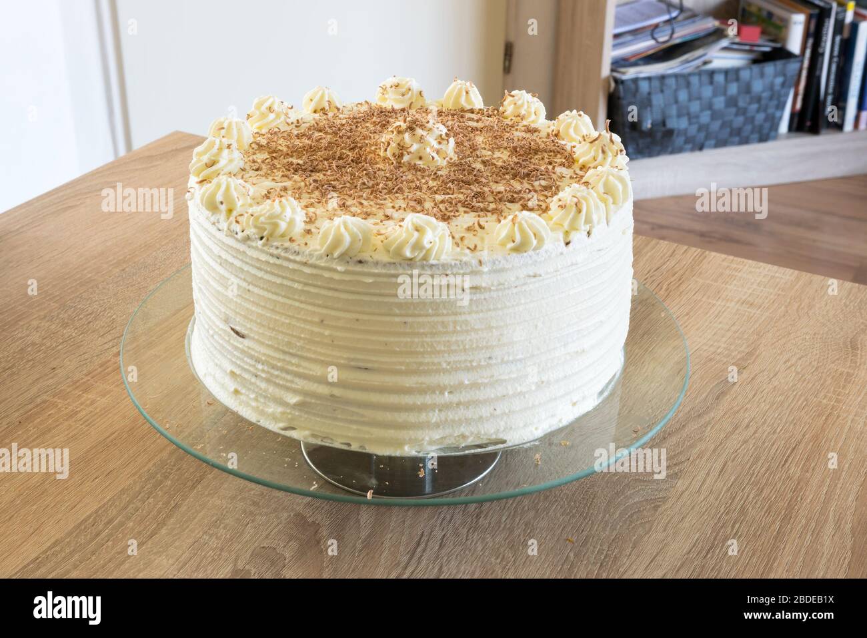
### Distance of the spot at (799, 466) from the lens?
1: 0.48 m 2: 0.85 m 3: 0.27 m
2

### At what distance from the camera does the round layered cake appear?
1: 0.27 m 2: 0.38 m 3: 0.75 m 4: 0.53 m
3

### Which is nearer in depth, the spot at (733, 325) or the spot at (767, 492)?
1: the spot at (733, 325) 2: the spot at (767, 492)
2

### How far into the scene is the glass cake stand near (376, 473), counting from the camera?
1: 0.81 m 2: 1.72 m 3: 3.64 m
1

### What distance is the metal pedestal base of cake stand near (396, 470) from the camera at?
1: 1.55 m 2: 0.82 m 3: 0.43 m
2

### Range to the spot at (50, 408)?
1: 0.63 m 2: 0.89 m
2

